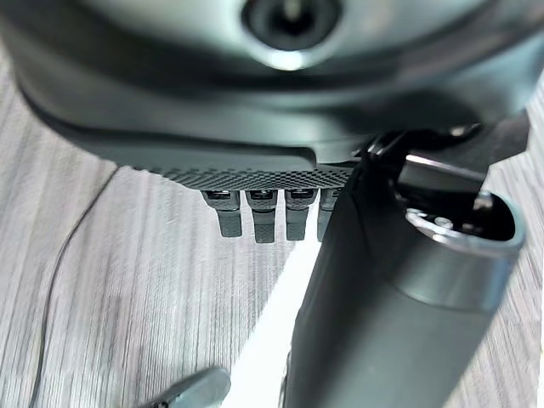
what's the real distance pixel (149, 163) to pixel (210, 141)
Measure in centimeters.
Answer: ~2.2 centimeters
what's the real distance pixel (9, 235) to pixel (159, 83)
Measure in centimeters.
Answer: ~74.8 centimeters
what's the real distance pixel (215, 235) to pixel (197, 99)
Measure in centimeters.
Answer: ~55.8 centimeters
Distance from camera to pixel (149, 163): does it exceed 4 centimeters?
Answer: yes
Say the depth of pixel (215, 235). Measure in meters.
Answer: ~0.588 meters
